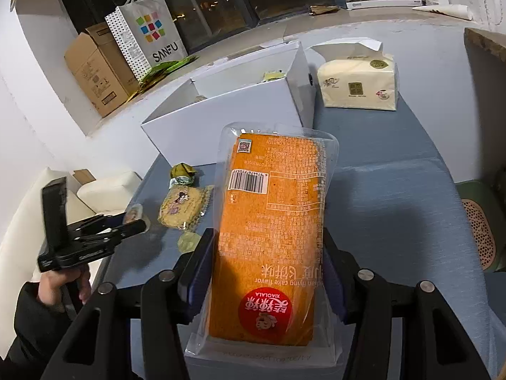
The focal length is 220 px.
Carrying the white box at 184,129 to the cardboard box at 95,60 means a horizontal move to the left in the frame.
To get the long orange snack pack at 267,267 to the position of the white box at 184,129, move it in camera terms 132 millimetres left, 118 millimetres up and 241 millimetres forward.
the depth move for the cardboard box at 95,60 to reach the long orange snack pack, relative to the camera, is closer
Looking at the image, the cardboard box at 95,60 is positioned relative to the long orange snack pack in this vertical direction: up.
